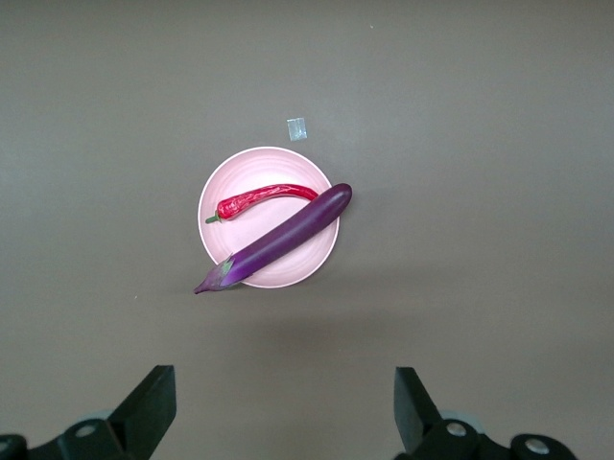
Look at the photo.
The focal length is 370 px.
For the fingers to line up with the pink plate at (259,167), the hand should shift 62 mm to the left.
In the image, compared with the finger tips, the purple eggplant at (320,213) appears higher.
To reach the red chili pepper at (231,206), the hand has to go left.
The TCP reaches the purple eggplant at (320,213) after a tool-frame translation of 24 mm to the right, 61 mm up and 334 mm forward.
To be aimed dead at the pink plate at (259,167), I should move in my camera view up.
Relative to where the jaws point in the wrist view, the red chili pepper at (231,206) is 69 mm up.
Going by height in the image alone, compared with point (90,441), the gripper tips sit higher.
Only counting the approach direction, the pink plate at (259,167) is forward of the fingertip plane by 373 mm.
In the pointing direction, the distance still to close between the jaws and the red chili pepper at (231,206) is 365 mm.
